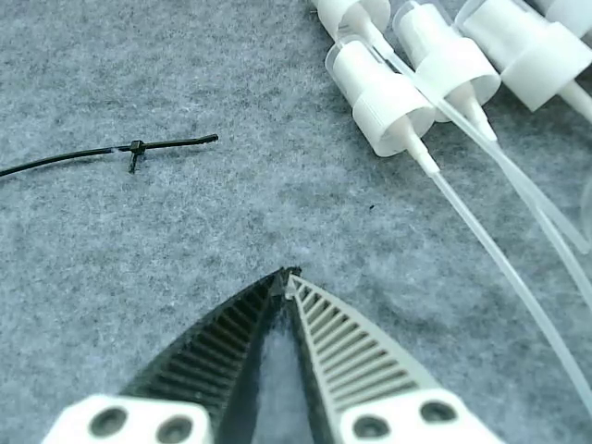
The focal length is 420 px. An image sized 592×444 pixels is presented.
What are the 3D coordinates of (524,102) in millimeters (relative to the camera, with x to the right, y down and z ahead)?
(73, -38, 134)

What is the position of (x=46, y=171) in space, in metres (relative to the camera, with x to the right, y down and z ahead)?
(-0.108, -0.022, 0.182)

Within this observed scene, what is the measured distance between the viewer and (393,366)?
0.090 m

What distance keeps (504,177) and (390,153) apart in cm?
3.8

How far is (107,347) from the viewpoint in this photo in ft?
0.501

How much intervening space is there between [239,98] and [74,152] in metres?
0.076

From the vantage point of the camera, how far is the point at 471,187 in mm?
142

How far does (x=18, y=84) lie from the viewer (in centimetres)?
20.1

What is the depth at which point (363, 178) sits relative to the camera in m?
0.150

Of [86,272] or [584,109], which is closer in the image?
[584,109]

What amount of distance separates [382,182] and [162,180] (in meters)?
0.087

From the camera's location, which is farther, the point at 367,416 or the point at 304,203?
the point at 304,203

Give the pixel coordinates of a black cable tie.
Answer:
(138, 147)

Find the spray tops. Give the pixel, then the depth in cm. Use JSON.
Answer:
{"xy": [384, 98], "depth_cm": 13.7}

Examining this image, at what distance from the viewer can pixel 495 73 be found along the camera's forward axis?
5.15 inches

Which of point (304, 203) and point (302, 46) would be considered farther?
point (302, 46)

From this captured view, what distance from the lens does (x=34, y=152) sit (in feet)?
0.613

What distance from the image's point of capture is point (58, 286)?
16.4 cm

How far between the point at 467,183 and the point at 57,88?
184mm
